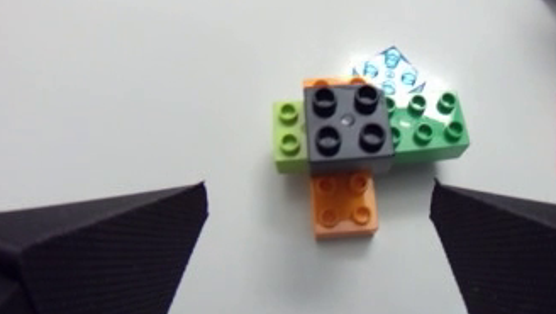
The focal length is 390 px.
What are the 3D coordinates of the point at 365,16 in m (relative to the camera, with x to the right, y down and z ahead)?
(0.061, -0.097, 0.251)

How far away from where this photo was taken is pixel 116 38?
10.46 inches

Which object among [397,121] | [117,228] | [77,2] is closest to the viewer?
[117,228]

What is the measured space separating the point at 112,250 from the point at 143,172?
0.163 metres

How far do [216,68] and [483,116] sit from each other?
0.574ft

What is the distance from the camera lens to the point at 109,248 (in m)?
0.067

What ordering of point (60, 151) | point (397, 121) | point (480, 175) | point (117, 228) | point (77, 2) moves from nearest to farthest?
point (117, 228)
point (397, 121)
point (480, 175)
point (60, 151)
point (77, 2)

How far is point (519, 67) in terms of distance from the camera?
22.4cm

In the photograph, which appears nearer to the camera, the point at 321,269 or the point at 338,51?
the point at 321,269

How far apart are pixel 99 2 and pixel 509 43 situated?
328mm

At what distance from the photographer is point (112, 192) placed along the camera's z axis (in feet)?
0.725

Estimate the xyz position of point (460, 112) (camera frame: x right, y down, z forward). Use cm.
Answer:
(9.1, -2.0, 17.6)

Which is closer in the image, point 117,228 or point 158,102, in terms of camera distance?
point 117,228

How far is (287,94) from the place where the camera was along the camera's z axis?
23.3cm

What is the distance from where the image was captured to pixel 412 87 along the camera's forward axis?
205mm

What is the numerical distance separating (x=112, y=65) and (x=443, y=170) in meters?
0.232

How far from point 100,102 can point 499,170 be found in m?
0.260

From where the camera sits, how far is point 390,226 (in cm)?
19.8

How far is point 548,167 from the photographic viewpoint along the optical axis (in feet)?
0.644

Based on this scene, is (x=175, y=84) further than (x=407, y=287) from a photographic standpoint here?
Yes

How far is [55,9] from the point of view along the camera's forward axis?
288mm

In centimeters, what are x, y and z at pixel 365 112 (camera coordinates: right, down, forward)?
(3.2, -1.6, 14.0)

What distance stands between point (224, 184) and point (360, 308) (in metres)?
0.100
